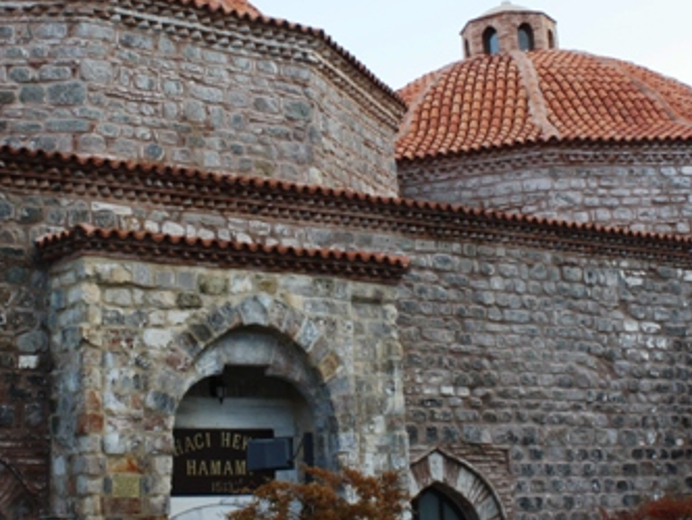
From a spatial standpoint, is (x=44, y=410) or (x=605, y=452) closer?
(x=44, y=410)

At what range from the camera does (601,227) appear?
13891 millimetres

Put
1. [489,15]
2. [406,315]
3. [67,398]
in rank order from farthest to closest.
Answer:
1. [489,15]
2. [406,315]
3. [67,398]

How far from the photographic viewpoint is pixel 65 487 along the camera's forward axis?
9.46 meters

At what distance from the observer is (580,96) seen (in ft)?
65.2

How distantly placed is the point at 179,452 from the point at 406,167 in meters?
9.81

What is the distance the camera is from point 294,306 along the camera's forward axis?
10.4 metres

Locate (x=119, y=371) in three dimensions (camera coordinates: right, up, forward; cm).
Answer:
(-168, -82, 951)

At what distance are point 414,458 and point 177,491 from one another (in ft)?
8.82

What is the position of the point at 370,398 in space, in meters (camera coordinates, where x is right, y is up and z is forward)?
(0.20, -1.14, 10.72)

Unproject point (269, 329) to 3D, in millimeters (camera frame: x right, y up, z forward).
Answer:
(-618, -554, 10313)

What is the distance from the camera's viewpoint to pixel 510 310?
42.9 ft

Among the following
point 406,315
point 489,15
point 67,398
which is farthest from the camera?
point 489,15

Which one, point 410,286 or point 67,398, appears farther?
point 410,286

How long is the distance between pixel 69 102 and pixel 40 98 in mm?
289

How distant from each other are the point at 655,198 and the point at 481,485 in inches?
299

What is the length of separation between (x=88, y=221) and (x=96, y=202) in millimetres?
178

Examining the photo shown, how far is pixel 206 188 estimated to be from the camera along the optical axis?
435 inches

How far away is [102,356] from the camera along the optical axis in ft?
31.1

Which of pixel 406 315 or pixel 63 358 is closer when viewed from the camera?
pixel 63 358

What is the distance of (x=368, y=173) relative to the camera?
1479cm

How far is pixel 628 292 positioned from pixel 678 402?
4.35ft

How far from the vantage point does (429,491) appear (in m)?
12.2
